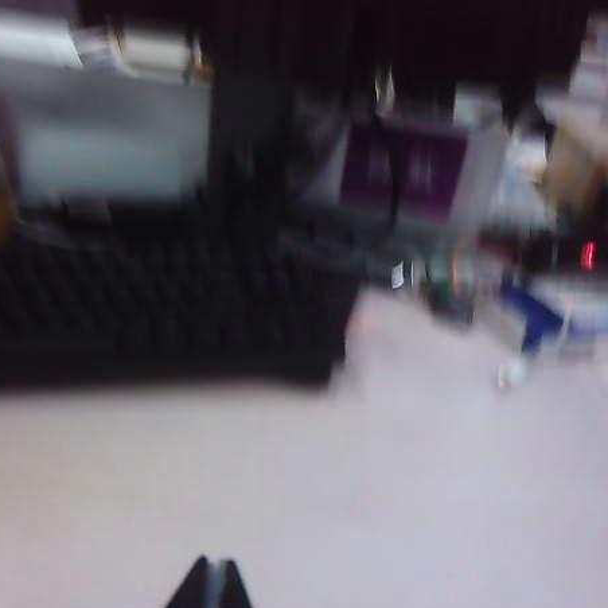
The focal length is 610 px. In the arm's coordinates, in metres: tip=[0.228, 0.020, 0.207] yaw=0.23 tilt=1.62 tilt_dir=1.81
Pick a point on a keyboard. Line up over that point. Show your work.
Keyboard: at (180, 306)
Spot straight below the gripper: below the image
Error right in the image ≈ -0.055 m
Error up in the image ≈ 0.340 m
Image right, in the arm's axes = (cos(yaw), sin(yaw)) = (cos(0.23), sin(0.23)) = (0.974, 0.228)
Image up, in the arm's axes = (-sin(yaw), cos(yaw)) = (-0.228, 0.974)
Move = error right * image right + error up * image up = -0.055 * (0.974, 0.228) + 0.340 * (-0.228, 0.974) = (-0.131, 0.319) m
Target = tip + move = (0.228, 0.020) + (-0.131, 0.319) = (0.097, 0.339) m
Length of the move = sqrt((-0.131)^2 + 0.319^2) = 0.345 m
Lined up to begin with (within 0.02 m)? 0.345 >= 0.02, so no
